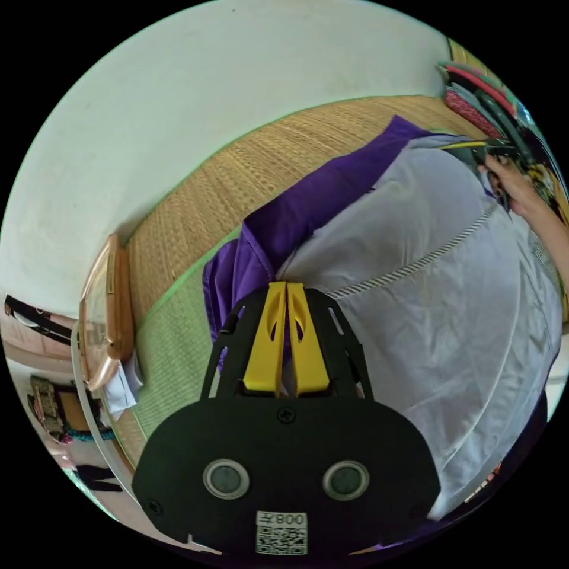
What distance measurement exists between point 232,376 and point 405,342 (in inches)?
6.63

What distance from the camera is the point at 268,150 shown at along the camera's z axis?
27.8cm

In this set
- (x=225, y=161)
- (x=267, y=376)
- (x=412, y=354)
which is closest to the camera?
(x=267, y=376)

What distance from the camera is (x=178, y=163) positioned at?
0.29 m

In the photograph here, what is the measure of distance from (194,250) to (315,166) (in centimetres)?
25.4

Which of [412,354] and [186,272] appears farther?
[186,272]

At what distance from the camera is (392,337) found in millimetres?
151

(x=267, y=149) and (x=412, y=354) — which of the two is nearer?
(x=412, y=354)

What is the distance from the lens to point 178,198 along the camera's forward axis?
0.32 meters

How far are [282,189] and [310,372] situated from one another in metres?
0.26

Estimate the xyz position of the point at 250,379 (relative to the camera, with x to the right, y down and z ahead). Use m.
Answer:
(-0.016, 0.037, 0.063)

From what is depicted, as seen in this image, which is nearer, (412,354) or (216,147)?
(412,354)

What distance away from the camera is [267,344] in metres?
0.08

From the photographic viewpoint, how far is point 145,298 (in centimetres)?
27.1

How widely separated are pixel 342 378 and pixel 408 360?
5.28 inches

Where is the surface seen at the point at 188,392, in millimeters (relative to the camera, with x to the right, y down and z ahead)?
(-154, 157, 202)

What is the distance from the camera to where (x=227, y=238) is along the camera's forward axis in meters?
0.24

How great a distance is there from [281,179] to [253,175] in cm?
6.4

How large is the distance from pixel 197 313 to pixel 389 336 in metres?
0.25

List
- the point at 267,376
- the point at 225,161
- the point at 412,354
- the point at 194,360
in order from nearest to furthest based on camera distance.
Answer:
the point at 267,376, the point at 412,354, the point at 194,360, the point at 225,161

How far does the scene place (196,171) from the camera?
325 millimetres

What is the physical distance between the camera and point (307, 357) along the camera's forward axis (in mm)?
73

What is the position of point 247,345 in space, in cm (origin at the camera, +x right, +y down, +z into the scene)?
(-1.9, 2.7, 7.7)
